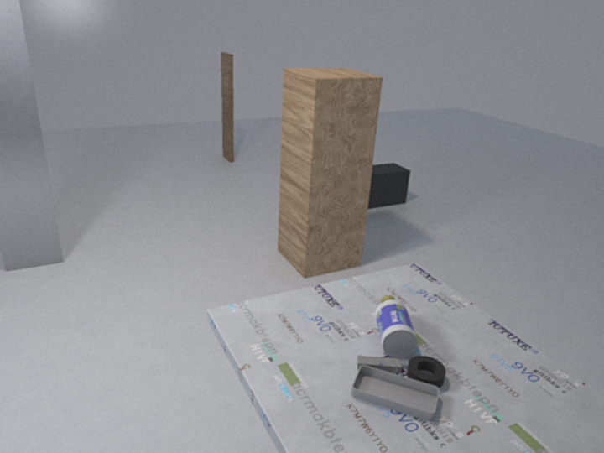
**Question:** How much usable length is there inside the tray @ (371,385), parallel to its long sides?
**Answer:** approximately 0.124 meters

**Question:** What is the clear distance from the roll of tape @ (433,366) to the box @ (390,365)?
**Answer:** approximately 0.009 meters

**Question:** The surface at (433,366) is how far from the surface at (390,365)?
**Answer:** approximately 0.071 meters

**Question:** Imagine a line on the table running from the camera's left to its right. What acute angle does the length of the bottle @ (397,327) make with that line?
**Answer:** approximately 90°

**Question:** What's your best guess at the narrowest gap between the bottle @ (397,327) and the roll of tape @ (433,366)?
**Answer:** approximately 0.014 meters

